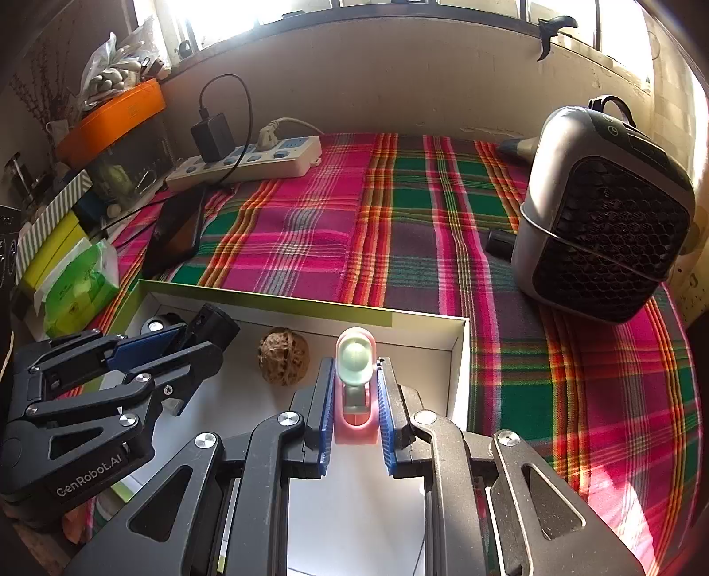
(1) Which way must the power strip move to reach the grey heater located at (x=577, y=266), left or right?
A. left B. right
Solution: B.
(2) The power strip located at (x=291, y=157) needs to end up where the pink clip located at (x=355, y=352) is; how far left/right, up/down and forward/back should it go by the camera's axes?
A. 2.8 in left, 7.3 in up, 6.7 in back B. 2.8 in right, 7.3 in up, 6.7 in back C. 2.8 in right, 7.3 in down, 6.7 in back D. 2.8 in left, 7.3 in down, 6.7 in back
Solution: C.
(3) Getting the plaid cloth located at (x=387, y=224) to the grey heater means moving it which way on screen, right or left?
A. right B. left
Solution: A.
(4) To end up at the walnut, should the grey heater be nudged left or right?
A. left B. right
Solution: A.
